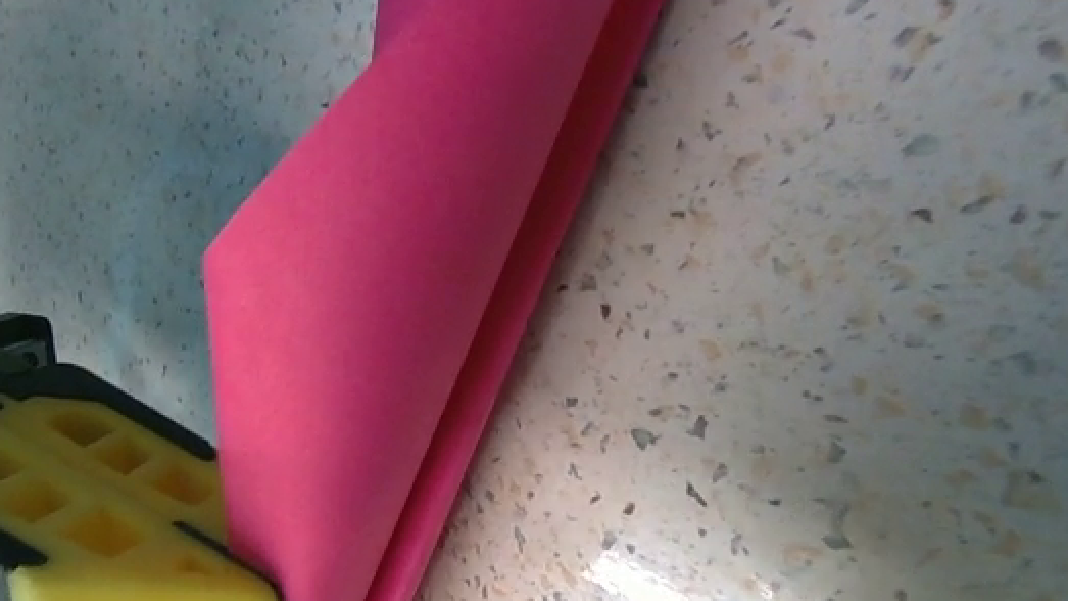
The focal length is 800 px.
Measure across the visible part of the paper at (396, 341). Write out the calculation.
True size ≈ 5.2 cm
Opposite edges: (204, 260), (501, 386)
Apparent size = sqrt((501 - 204)^2 + (386 - 260)^2) = 323 px
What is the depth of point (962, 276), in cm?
9.3
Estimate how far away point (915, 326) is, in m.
0.10
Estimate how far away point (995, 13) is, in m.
0.09
